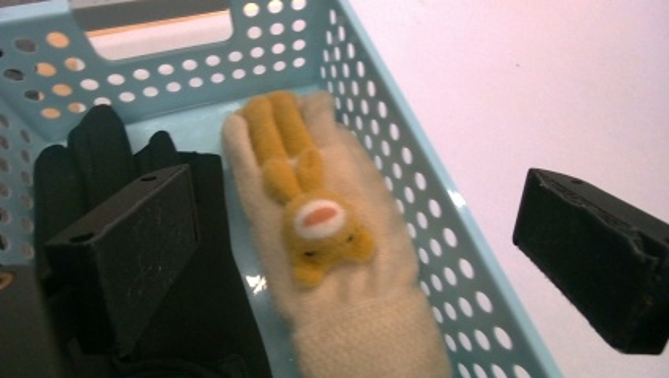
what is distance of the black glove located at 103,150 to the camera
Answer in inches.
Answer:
8.2
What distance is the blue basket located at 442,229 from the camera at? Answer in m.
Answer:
0.158
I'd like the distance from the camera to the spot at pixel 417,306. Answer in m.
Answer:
0.167
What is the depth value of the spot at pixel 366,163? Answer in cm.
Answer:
20.2
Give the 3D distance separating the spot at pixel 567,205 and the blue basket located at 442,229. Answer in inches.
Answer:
3.3
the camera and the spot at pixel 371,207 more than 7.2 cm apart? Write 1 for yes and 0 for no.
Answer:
1
